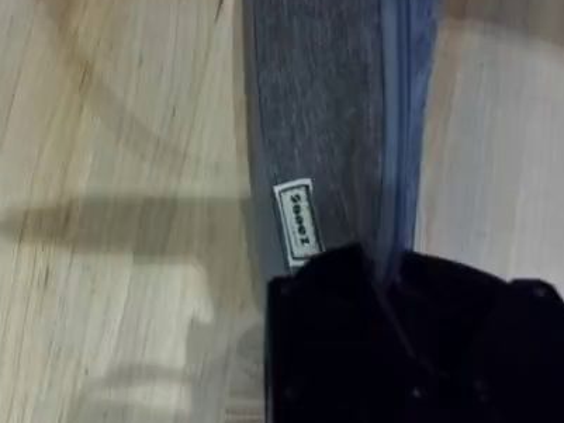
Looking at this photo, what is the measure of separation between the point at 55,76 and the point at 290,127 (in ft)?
0.422

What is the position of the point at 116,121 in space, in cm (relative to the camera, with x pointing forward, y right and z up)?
(26.1, -8.6, 4.7)

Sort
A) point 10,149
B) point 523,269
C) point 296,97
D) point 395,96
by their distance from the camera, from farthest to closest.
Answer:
point 523,269, point 10,149, point 296,97, point 395,96

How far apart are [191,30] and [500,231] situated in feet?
0.655

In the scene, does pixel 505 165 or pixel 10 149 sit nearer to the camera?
pixel 10 149

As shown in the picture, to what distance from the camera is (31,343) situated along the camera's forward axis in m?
0.244

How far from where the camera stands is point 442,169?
286mm

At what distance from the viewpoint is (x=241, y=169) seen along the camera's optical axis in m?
0.269

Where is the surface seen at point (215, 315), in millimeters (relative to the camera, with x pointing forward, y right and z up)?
(259, -34, -53)

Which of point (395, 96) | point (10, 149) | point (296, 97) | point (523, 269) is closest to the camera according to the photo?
point (395, 96)

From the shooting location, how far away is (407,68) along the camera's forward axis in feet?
0.654

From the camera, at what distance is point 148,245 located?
0.257m

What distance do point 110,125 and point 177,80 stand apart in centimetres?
4.2

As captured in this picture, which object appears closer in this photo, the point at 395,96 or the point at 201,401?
the point at 395,96

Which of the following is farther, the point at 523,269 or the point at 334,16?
the point at 523,269

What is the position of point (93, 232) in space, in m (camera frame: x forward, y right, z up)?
(0.254, -0.095, -0.011)

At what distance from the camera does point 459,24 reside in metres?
0.297

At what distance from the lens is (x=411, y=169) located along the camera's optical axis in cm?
19.9

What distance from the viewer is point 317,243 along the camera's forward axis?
22.2 cm

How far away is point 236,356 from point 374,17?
17.0cm

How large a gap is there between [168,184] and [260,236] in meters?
0.055

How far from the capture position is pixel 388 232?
19.6 cm

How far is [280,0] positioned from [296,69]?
33 mm
